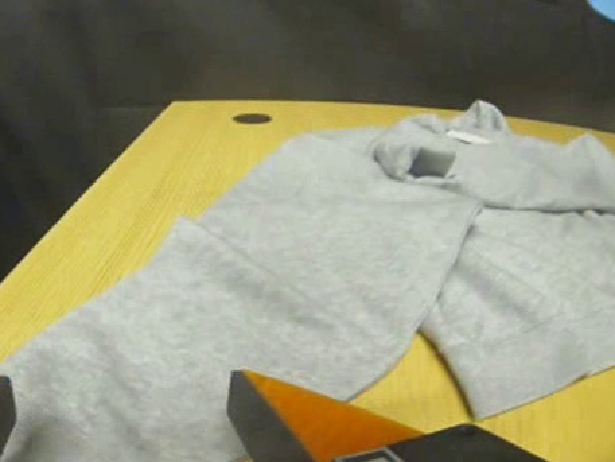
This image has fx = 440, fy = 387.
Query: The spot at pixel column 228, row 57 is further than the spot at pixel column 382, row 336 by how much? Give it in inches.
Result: 18.0 inches
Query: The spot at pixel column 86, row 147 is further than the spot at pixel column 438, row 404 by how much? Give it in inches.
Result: 20.5 inches
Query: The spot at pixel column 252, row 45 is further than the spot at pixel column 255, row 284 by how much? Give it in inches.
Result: 17.1 inches
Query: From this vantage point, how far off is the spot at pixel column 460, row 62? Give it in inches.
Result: 27.8 inches
